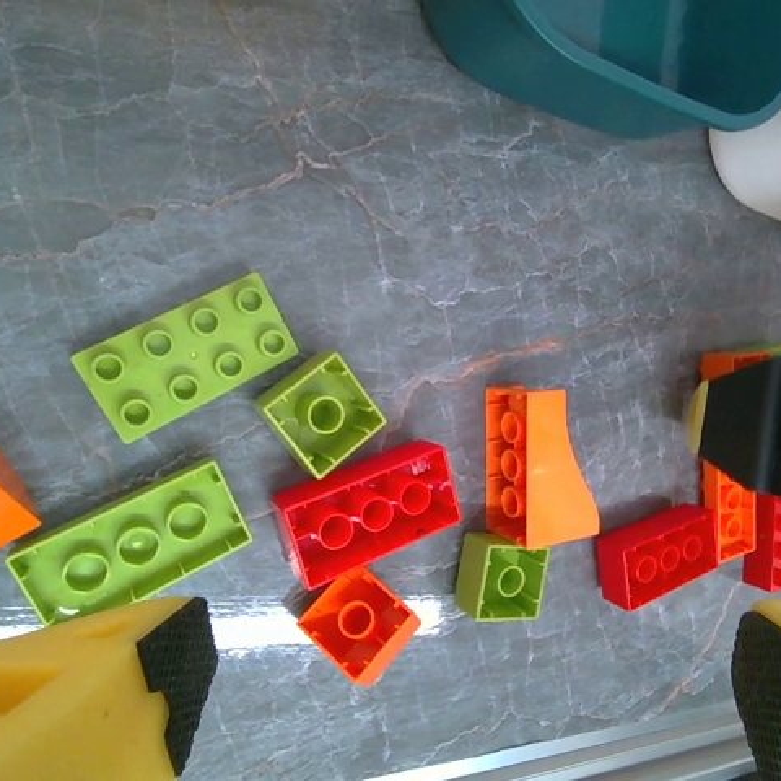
Relative to the orange sloped brick at pixel (534, 467), is the camera's pointing error a rightward one?
Answer:
no
As a diptych made by cutting this image in two, which panel shows the orange sloped brick at pixel (534, 467), right or left?
Answer:
right
Pushing it toward the image centre, which direction does the green plate at pixel (184, 355) go: left or right?
Answer:
right
If the wrist turned the camera away from the green plate at pixel (184, 355), would it be turning right or left?
Answer:
right
